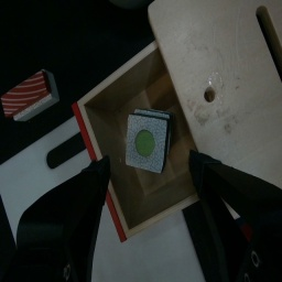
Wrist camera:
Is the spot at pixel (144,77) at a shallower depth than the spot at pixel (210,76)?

No

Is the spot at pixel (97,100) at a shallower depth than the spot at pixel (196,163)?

No

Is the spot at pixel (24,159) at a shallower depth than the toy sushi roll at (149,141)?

No

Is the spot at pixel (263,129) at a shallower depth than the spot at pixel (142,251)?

Yes

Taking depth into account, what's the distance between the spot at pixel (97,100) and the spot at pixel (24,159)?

20.2 cm

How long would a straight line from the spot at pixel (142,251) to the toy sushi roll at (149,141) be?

16.2 cm

